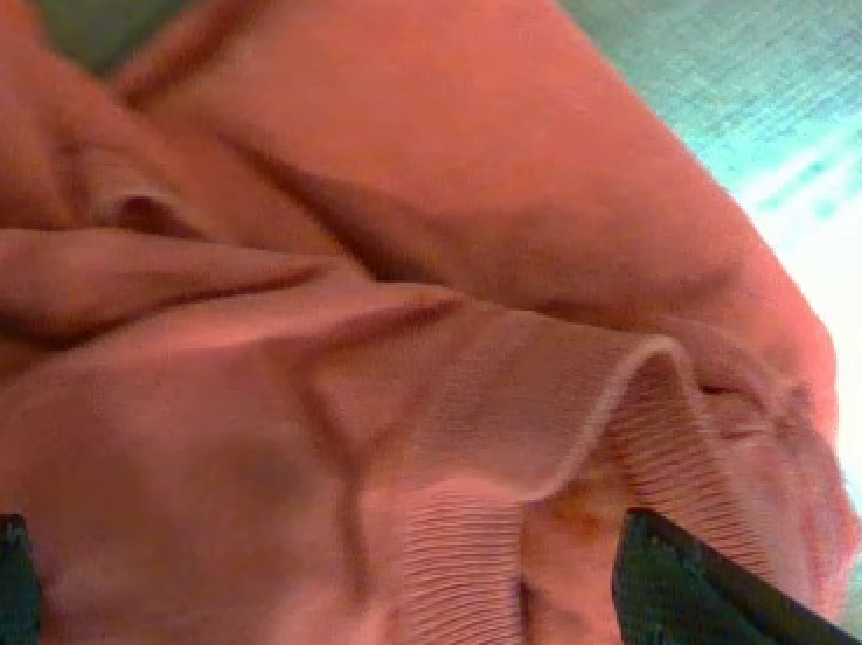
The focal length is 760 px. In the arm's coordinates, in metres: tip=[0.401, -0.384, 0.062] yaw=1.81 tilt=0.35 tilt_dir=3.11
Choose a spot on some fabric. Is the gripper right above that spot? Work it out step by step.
Fabric: pixel (248, 307)
Spot straight below the gripper: (306, 465)
Error right in the picture ≈ -0.009 m
Error up in the picture ≈ 0.025 m
Picture right, in the arm's axes = (cos(yaw), sin(yaw)) = (cos(1.81), sin(1.81)) = (-0.237, 0.972)
Picture up, in the arm's axes = (-sin(yaw), cos(yaw)) = (-0.972, -0.237)
Move = error right × picture right + error up × picture up = -0.009 × (-0.237, 0.972) + 0.025 × (-0.972, -0.237) = (-0.022, -0.015) m
Target = tip + move = (0.401, -0.384) + (-0.022, -0.015) = (0.379, -0.399) m
Distance to move = √((-0.022)² + (-0.015)²) = 0.027 m
Lined up (within 0.02 m)? 0.027 ≥ 0.02, so no
